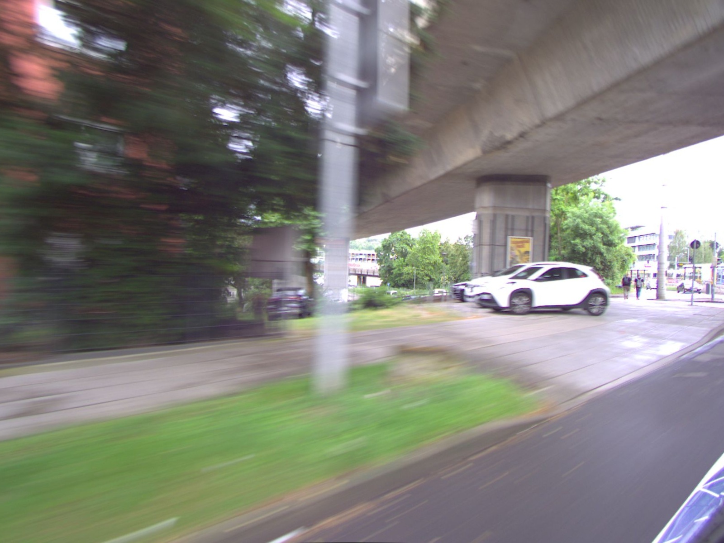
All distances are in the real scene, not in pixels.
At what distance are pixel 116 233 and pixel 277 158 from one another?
2.65 metres

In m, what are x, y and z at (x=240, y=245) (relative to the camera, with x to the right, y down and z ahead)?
(-2.28, -0.47, 8.31)

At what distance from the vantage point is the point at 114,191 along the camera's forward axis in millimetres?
6280

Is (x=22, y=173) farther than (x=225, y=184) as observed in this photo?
No

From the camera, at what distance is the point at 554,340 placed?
8.63m

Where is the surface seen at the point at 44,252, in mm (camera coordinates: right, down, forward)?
(-4419, -255, 6157)

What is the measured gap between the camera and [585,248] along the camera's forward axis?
41042 millimetres

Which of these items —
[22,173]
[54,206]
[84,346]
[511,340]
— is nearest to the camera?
[22,173]

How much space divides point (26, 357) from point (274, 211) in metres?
4.42

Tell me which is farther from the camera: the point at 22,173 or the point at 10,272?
the point at 10,272

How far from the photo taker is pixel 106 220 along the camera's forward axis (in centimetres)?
626

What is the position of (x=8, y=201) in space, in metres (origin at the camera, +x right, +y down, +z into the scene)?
(-4.65, -0.89, 5.81)

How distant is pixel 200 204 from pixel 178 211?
3.98 ft

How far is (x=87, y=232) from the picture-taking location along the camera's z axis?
618 centimetres

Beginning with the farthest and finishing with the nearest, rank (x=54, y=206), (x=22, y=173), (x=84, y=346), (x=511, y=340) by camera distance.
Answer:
(x=511, y=340)
(x=84, y=346)
(x=54, y=206)
(x=22, y=173)

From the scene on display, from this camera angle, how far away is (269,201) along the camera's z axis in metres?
8.28

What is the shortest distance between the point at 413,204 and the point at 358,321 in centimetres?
2577

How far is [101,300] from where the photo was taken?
20.7 ft

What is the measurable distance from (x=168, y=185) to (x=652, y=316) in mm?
13610

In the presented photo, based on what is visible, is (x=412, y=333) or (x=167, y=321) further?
(x=412, y=333)

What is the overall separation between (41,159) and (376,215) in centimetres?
3985

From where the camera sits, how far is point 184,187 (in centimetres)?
738

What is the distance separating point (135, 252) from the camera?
656 centimetres
